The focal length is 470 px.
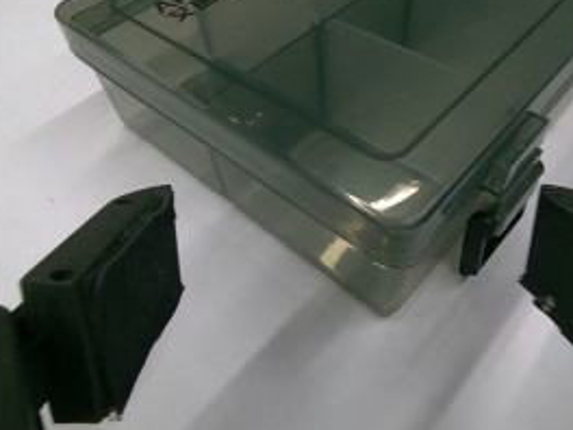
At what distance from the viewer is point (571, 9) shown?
125 millimetres

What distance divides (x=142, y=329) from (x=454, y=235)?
0.078m

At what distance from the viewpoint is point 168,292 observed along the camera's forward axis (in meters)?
0.096

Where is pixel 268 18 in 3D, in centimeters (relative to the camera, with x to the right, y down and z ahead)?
(-0.5, -5.9, 14.1)

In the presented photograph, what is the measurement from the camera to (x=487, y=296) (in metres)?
0.125

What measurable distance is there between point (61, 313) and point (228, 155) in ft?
0.207

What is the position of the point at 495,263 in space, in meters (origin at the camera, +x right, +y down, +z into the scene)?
(0.060, 0.014, 0.131)

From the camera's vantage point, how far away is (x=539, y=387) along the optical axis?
10.9cm

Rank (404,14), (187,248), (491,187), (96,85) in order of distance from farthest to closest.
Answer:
(96,85)
(404,14)
(187,248)
(491,187)

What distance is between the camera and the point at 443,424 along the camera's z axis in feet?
0.353

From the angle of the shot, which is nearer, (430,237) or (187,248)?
(430,237)

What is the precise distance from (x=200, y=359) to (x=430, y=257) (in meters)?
0.065

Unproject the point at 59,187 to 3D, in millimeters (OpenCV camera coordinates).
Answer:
(-78, -9, 169)

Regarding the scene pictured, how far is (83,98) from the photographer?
0.198m

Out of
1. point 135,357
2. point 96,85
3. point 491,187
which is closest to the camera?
point 135,357

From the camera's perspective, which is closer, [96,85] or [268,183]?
[268,183]

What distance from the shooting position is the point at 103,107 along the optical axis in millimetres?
193

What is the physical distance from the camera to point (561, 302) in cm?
8.2

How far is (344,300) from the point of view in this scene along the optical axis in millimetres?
130

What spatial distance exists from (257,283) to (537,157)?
81mm

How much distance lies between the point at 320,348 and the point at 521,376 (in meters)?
0.051

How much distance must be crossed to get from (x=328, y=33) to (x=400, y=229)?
0.228 ft

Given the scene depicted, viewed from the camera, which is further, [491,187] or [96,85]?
[96,85]
